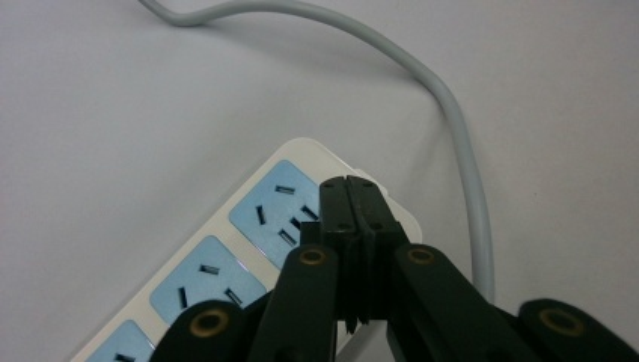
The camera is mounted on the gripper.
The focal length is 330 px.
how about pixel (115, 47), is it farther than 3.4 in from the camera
yes

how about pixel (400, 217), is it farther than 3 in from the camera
yes

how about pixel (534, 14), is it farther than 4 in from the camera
yes

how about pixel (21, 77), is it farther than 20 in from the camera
no

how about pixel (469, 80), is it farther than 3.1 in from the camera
yes

